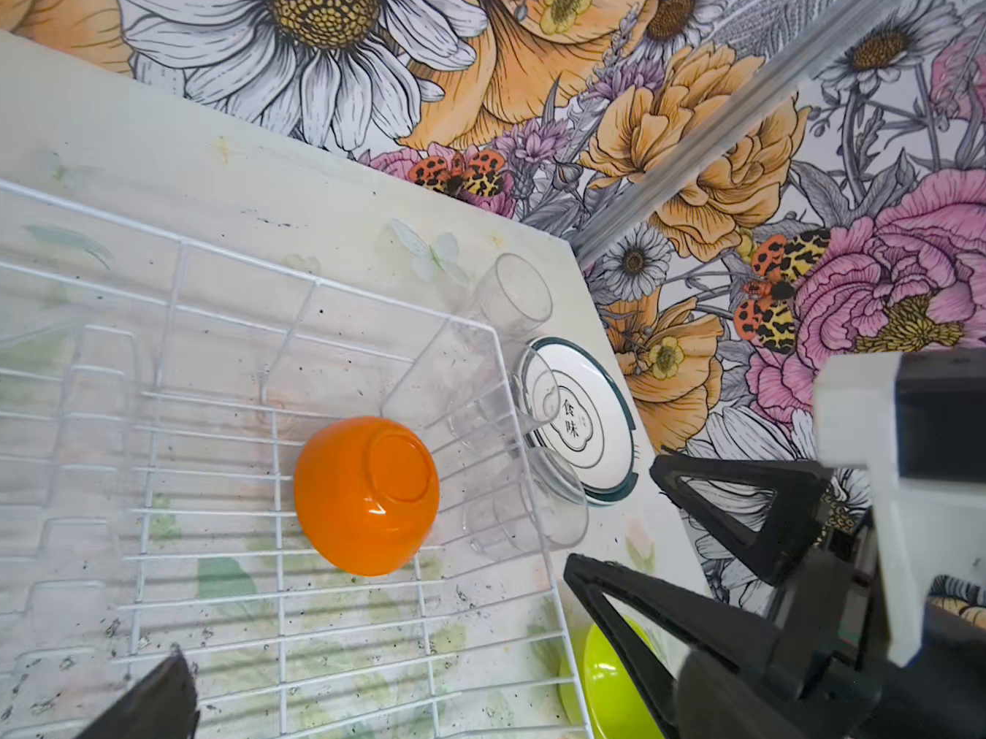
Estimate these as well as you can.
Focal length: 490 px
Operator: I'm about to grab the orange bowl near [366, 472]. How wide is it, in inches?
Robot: It's about 4.0in across.
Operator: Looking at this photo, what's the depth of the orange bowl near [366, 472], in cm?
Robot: 34.5cm.
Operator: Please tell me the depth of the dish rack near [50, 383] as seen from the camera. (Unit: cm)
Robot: Maybe 31.8cm.
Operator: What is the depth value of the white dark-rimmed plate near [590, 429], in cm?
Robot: Maybe 59.7cm.
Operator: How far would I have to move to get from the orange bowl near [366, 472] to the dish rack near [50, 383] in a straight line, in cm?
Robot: Around 21.0cm.
